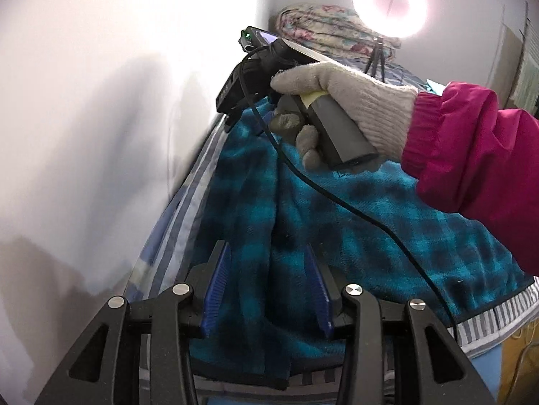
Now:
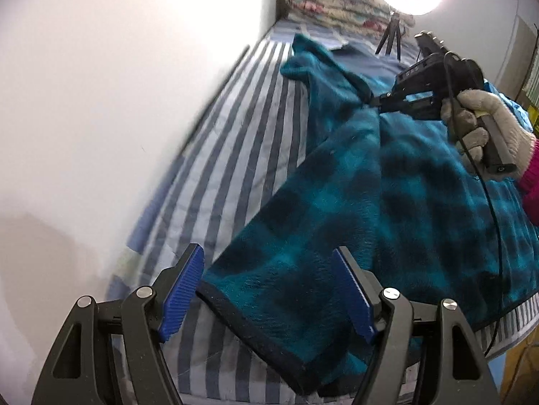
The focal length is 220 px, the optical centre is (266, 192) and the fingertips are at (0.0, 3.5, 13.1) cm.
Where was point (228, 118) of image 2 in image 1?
[221, 153]
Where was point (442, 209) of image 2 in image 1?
[409, 224]
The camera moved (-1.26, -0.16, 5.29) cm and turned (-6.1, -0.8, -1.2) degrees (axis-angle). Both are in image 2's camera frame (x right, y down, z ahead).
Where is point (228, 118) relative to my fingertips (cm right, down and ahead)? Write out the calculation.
Match in image 1: (221, 153)
Lens distortion: small
Corrected for the turn = (221, 153) rotated by (6.1, 0.8, 1.2) degrees = (224, 127)
Parallax in y = 127 - 118 = 9 px, too small to triangulate
Depth ≈ 31.8 cm
Right of the camera ≈ -5.9 cm
Down from the camera ≈ -11.2 cm
From the fingertips = (right, down, depth) - fingertips = (-5.9, -11.2, 31.8) - (0.0, 3.5, 13.1) = (-5.9, -14.7, 18.7) cm
Would the fingertips close on that exact spot? no
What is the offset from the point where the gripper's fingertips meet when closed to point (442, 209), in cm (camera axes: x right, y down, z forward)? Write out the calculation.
Match in image 1: (409, 224)
Lens distortion: too large to triangulate
Depth ≈ 20.0 cm
Right of the camera ≈ 20.9 cm
Down from the camera ≈ 2.1 cm
From the fingertips = (right, down, depth) - fingertips = (20.9, 2.1, 20.0) - (0.0, 3.5, 13.1) = (20.9, -1.4, 6.9) cm
Would the fingertips close on that exact spot? no
